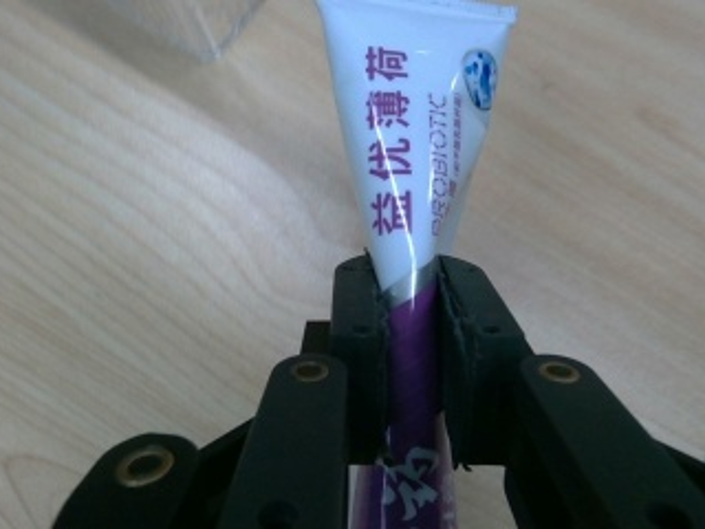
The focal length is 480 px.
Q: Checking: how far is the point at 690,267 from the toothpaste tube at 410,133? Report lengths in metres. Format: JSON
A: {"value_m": 0.135}
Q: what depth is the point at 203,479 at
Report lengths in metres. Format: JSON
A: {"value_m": 0.062}
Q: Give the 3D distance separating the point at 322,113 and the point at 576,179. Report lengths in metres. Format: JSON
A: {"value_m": 0.097}
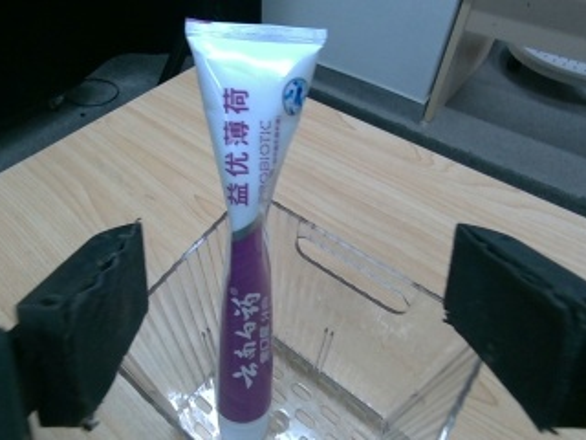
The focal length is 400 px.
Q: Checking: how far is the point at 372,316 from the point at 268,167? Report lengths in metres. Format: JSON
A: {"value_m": 0.084}
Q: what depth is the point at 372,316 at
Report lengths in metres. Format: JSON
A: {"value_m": 0.175}
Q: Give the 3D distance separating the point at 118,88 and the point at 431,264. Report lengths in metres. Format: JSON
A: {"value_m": 1.550}
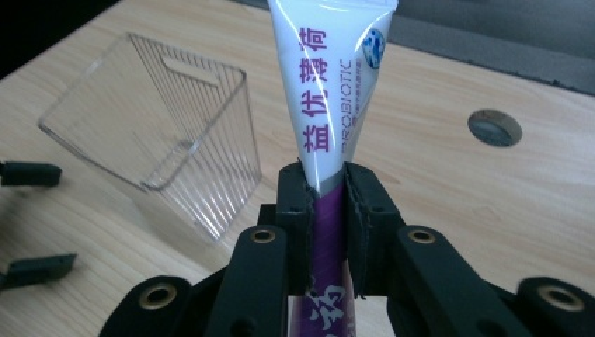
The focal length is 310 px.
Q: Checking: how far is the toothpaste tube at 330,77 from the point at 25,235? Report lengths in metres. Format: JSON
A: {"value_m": 0.313}
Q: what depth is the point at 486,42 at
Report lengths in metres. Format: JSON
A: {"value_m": 1.270}
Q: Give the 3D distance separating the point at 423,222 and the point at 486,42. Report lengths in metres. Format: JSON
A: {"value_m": 1.361}
